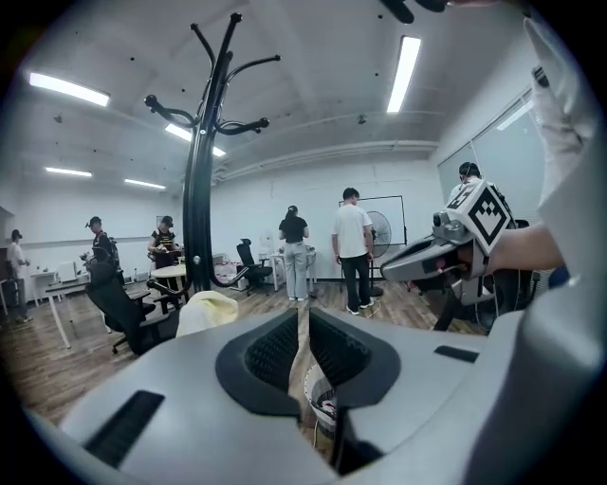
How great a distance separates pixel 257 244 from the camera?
3504 mm

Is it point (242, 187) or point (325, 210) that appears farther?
point (242, 187)

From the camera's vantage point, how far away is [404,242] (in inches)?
92.90

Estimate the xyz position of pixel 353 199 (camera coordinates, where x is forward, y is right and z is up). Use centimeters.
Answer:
(190.3, 70.2, 59.1)

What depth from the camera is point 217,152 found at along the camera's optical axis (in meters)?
2.169

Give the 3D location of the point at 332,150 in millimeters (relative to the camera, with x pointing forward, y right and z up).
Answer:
(2495, 572, 1789)

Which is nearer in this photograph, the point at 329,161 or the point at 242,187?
the point at 329,161

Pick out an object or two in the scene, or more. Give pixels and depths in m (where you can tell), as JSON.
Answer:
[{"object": "basket", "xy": [321, 399]}, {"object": "black coat stand", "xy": [196, 181], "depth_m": 0.216}]

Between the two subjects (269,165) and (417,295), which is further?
(269,165)

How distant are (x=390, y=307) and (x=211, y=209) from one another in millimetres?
4987

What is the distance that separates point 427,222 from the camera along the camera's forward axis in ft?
8.319

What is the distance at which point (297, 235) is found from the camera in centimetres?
225.6

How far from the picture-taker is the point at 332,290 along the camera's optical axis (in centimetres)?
265.7

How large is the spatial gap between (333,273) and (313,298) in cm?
93.9

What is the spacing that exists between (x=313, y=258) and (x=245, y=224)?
2073 mm

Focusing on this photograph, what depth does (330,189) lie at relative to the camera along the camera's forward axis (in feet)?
10.111

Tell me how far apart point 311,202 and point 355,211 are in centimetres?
156.5

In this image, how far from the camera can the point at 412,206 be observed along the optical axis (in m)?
2.624
